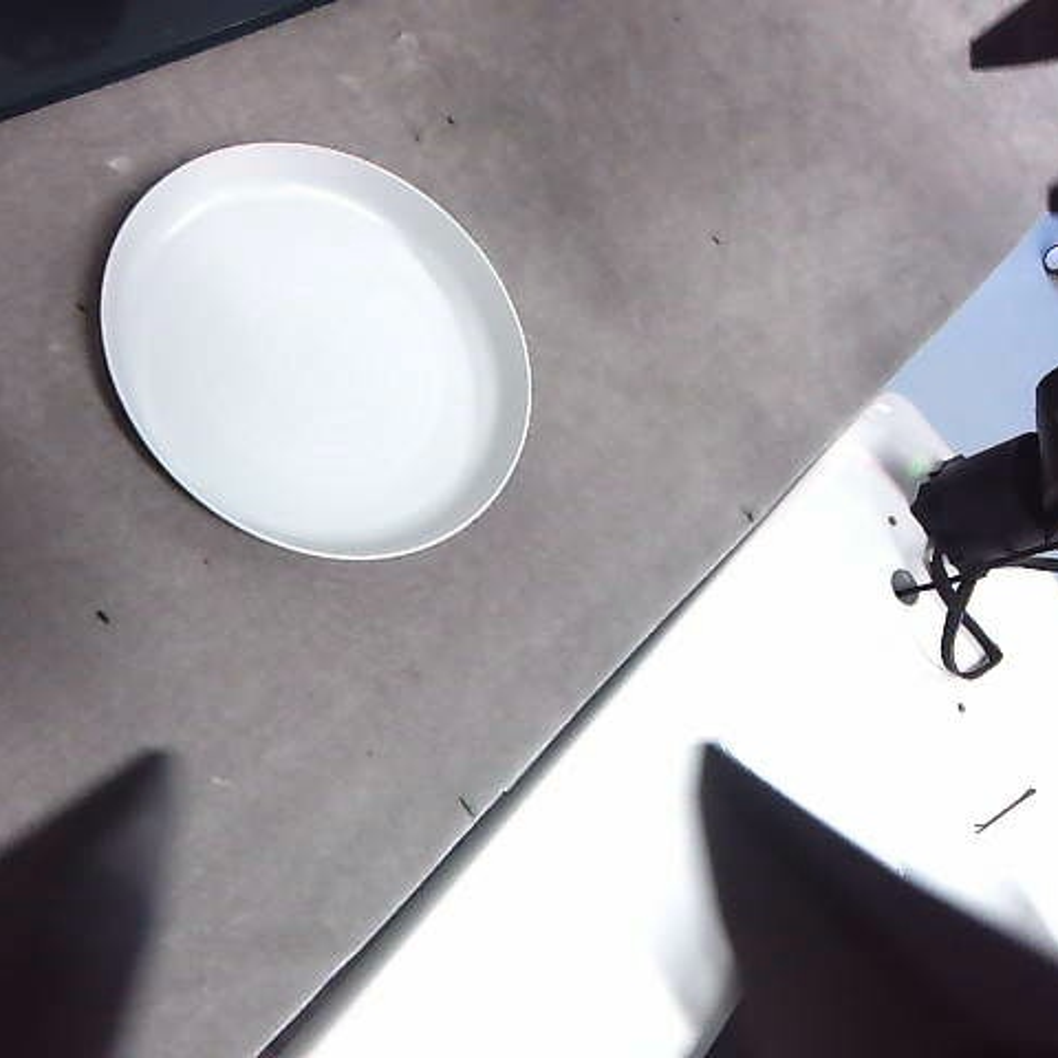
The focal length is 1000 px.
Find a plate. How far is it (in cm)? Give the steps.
Location: (314, 331)
Opposite edges: (153, 187), (479, 513)
Apparent size = sqrt((479 - 153)^2 + (513 - 187)^2) = 461 px
Real size ≈ 18.8 cm
Distance = focal length * real size / apparent size = 1000 * 18.8 / 461 = 40.8 cm
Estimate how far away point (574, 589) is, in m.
0.454
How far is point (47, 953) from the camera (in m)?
0.087
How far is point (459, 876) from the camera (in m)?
0.391
